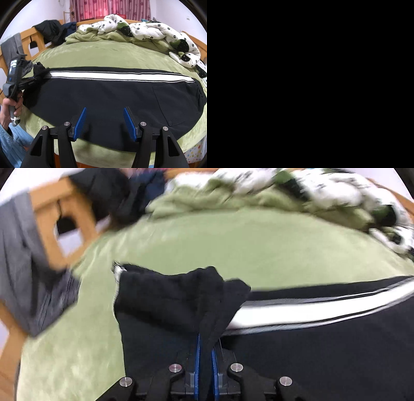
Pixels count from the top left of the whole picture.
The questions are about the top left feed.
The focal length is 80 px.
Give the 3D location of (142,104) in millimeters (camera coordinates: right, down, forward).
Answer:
(103, 42, 197)

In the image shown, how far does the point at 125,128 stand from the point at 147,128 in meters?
0.101

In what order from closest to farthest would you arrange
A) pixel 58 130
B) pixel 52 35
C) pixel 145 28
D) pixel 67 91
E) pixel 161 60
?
pixel 58 130 < pixel 67 91 < pixel 161 60 < pixel 145 28 < pixel 52 35

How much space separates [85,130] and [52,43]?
46.79 inches

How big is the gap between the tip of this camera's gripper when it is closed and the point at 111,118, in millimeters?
59

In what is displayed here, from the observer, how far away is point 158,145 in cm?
5.0

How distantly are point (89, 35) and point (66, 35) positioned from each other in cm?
43.4

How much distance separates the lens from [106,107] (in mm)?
198

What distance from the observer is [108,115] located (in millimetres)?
181

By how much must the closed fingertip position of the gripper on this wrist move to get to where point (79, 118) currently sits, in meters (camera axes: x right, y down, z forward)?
(-0.031, -0.001, -0.042)

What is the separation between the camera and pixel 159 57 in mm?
454

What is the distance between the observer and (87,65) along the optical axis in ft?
1.208

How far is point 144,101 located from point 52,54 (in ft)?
2.593

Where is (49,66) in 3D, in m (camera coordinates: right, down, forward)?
(-0.353, -0.138, 0.408)

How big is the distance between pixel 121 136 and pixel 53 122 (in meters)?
0.176

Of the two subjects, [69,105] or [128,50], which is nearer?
[69,105]

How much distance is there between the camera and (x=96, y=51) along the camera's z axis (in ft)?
1.596

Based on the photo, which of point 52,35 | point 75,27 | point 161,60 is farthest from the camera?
point 75,27

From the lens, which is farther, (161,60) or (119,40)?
(119,40)

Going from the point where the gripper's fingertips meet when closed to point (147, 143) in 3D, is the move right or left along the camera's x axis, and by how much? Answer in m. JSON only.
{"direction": "right", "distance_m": 0.034}

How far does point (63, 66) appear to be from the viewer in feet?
1.246

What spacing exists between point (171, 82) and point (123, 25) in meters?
0.665

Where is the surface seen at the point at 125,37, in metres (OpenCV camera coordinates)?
(0.196, -0.485, 0.639)

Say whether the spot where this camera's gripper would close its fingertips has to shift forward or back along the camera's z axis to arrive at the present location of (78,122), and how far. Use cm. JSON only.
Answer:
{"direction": "back", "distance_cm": 5.1}

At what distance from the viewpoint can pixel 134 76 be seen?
0.893 feet

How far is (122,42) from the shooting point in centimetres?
67.0

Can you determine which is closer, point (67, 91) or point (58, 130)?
point (58, 130)
